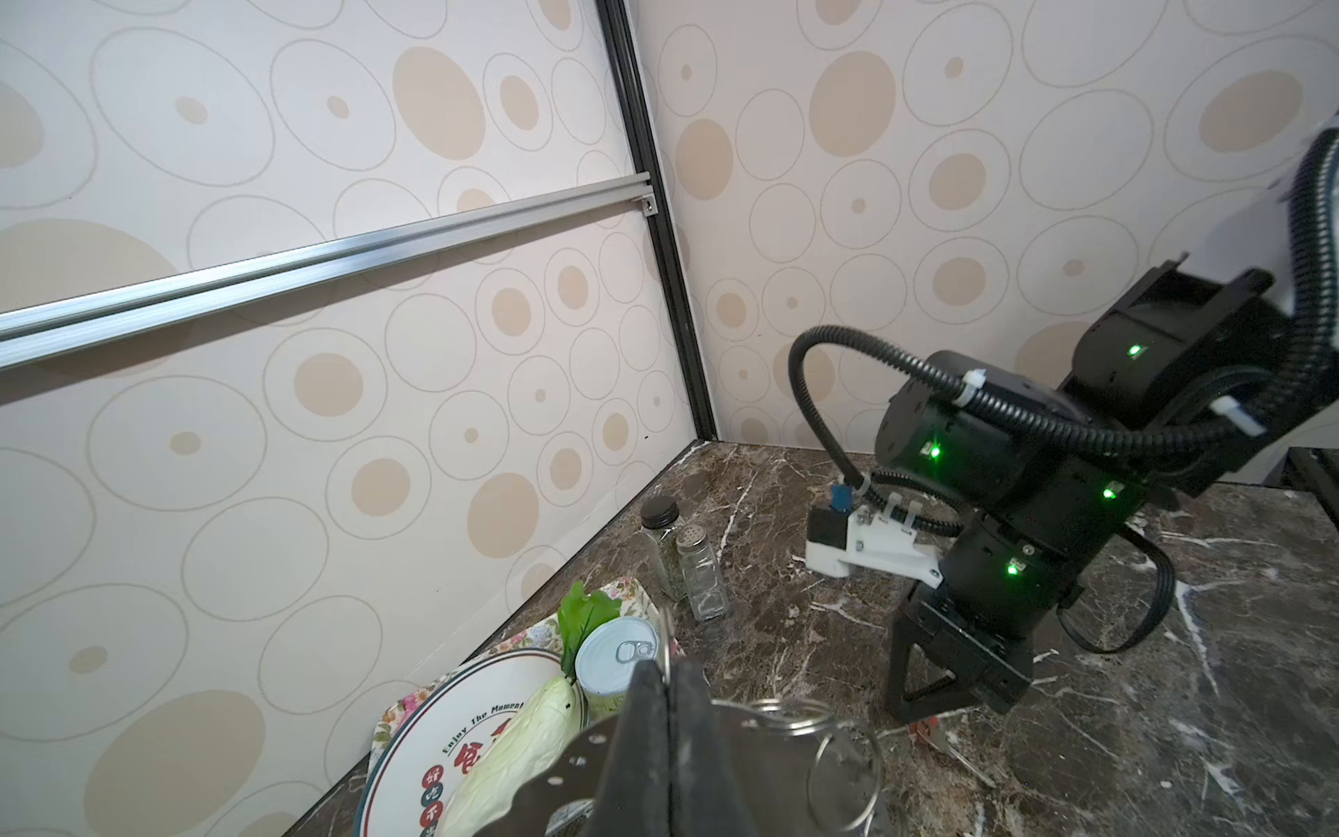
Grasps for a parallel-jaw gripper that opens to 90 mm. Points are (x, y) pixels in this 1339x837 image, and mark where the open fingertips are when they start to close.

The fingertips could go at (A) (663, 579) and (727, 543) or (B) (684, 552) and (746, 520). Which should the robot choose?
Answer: A

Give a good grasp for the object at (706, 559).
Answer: [[672, 568], [723, 551]]

